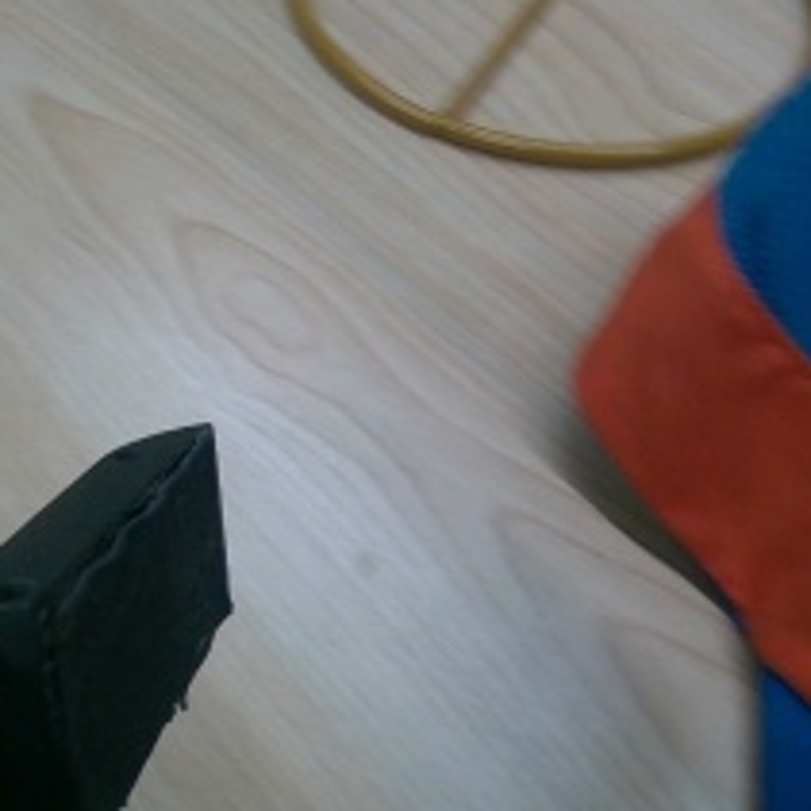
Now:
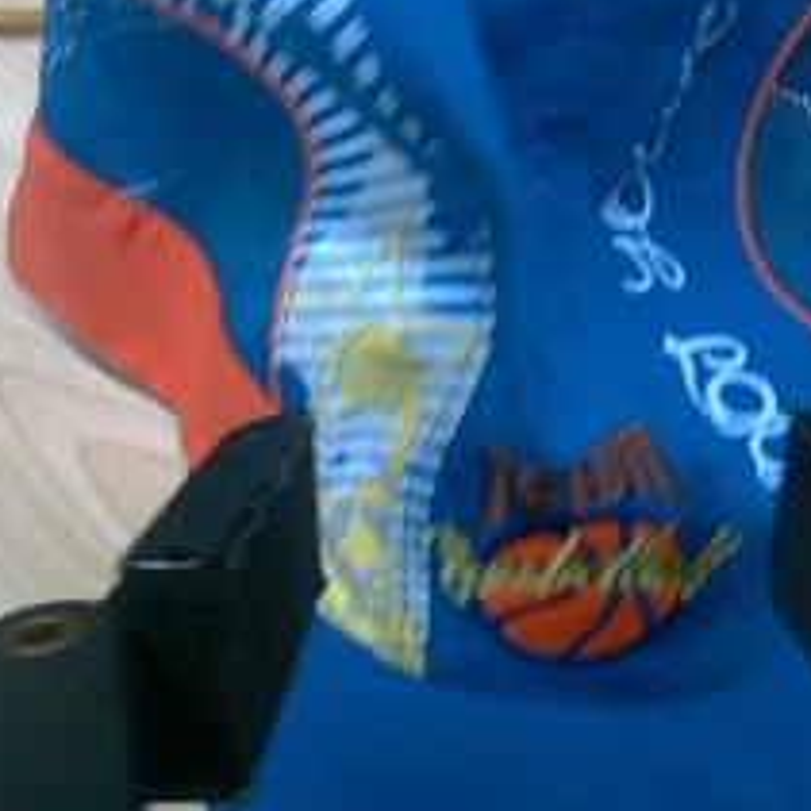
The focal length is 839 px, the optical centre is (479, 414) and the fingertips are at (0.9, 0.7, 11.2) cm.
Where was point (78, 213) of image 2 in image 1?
[721, 346]
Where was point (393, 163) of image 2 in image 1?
out of view
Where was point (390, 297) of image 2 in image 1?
out of view
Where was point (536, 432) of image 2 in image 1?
out of view
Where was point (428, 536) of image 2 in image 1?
out of view
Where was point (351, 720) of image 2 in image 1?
out of view
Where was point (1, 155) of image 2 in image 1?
[507, 278]
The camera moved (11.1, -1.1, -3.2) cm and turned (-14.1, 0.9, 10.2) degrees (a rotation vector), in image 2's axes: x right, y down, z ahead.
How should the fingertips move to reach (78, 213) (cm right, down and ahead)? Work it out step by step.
Same point in image 1: (721, 346)
Lens distortion: small
Without the rotation = (721, 346) rotated by (14.1, -0.9, -10.2) degrees = (685, 87)
Shift in x = 685 - 78 = 607 px
Pixels from centre = 685 - 479 = 206 px
Depth = (focal length * move right - pixels from centre * move ahead) / shift = (839 * 11.1 - 206 * (-3.2)) / 607 = (9312.9 - (-659.2)) / 607 = 9972.1 / 607 = 16.4 cm
Right of the camera = (x - centre x) * depth / focal length = (78 - 479) * 16.4 / 839 = -7.8 cm
Down from the camera = (y - centre y) * depth / focal length = (213 - 414) * 16.4 / 839 = -3.9 cm
Offset = (right, down, depth) - fingertips = (-7.8, -3.9, 16.4) - (0.9, 0.7, 11.2) = (-8.7, -4.6, 5.2) cm
Is that point where the fingertips would close? no
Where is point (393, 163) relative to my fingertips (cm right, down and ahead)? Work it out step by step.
Same point in image 1: out of view, so can't triangulate
Depth ~ 9.8 cm
Right of the camera = (x - centre x) * depth / focal length = (393 - 479) * 9.8 / 839 = -1.0 cm
Down from the camera = (y - centre y) * depth / focal length = (163 - 414) * 9.8 / 839 = -2.9 cm
Offset = (right, down, depth) - fingertips = (-1.0, -2.9, 9.8) - (0.9, 0.7, 11.2) = (-1.9, -3.6, -1.4) cm
Is that point where the fingertips would close? no
